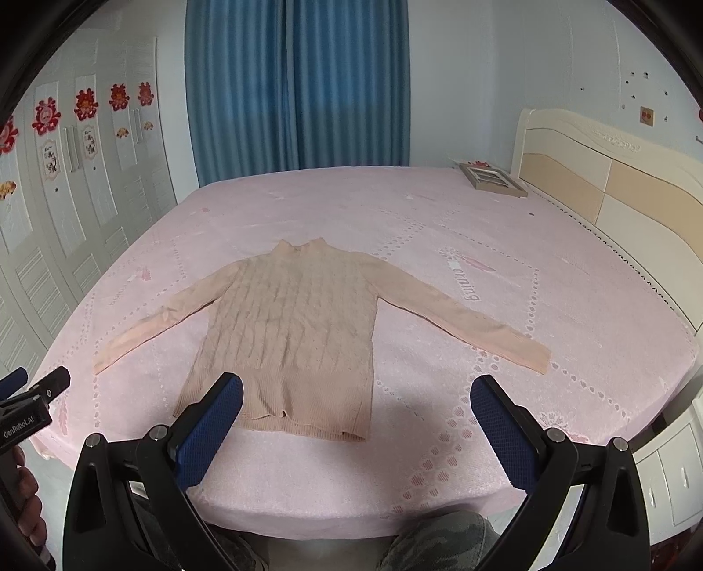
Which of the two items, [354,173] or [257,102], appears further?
[257,102]

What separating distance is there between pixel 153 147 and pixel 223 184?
1.249m

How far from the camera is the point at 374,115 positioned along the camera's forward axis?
1833 mm

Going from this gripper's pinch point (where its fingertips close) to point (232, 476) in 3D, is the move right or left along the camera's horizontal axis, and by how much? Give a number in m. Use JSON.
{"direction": "left", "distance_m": 0.169}

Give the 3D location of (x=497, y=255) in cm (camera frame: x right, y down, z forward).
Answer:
(41.8, -12.8, 72.2)

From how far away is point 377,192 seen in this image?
114.1 cm

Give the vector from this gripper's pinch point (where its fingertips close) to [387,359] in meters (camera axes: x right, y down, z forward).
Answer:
(0.053, 0.064, 0.315)

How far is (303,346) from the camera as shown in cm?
46.3

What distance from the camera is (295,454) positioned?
1.050 ft

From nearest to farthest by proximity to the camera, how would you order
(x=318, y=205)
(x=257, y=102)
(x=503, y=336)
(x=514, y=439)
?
1. (x=514, y=439)
2. (x=503, y=336)
3. (x=318, y=205)
4. (x=257, y=102)

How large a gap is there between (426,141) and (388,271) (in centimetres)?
189.9

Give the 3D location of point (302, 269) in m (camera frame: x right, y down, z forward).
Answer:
(-0.129, -0.073, 0.658)

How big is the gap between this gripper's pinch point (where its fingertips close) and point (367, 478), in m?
0.253

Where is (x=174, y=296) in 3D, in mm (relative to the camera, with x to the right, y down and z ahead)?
(-464, -7, 594)

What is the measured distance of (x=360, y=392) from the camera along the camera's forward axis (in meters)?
0.395

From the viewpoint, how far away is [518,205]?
111.4 cm

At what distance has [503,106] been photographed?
5.328ft

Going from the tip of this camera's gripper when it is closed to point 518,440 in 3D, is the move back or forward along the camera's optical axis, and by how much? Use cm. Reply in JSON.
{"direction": "back", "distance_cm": 6.3}

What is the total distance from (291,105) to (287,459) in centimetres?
225.2

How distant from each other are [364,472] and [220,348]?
333 mm

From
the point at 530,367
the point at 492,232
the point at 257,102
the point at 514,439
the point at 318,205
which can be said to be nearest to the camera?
the point at 514,439

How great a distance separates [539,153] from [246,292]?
70.15 inches

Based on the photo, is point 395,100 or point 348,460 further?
point 395,100

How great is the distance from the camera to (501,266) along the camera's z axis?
673 millimetres

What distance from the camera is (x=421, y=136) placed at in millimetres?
1944

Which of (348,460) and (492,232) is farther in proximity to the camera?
(492,232)

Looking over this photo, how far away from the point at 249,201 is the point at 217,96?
153.6 cm
